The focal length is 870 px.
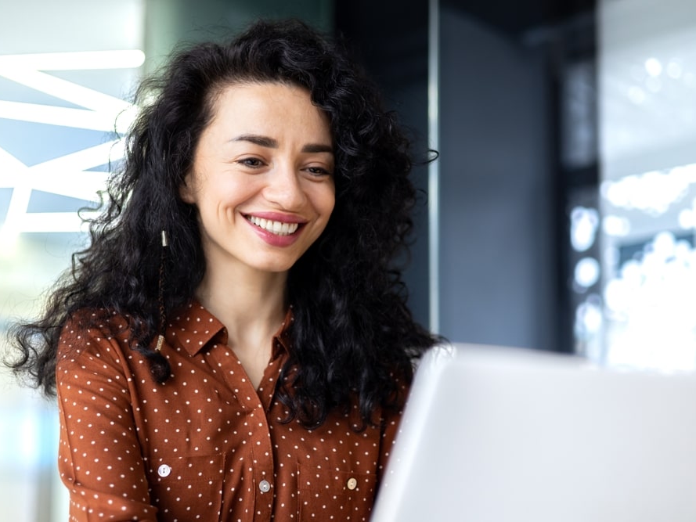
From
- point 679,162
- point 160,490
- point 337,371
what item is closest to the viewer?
point 160,490

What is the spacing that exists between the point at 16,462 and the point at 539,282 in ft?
7.71

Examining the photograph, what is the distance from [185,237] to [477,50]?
8.87 feet

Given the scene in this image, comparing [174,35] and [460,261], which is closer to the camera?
[174,35]

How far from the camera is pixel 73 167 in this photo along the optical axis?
269 centimetres

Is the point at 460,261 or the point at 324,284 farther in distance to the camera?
the point at 460,261

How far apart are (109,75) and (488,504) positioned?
2588mm

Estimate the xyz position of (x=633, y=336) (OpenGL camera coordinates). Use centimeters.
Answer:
(121, -32, -372)

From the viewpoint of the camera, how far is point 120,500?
1215 millimetres

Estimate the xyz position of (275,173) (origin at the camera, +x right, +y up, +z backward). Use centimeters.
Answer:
(-13, 16, -156)

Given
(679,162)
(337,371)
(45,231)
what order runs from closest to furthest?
(337,371) < (45,231) < (679,162)

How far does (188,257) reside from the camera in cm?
163

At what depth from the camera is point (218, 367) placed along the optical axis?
1549 millimetres

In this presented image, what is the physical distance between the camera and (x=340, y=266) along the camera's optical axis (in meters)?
1.79

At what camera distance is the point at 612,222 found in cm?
384

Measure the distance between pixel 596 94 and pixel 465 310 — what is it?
1.14 meters

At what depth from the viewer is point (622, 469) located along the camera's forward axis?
554mm

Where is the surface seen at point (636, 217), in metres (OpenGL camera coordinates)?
(1.24, 0.18, -3.77)

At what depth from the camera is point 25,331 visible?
174 cm

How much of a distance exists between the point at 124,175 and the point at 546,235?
2.56 m

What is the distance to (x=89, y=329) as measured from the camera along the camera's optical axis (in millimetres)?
1483

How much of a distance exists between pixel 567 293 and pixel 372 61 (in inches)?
53.7

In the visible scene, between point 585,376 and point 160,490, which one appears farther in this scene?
point 160,490
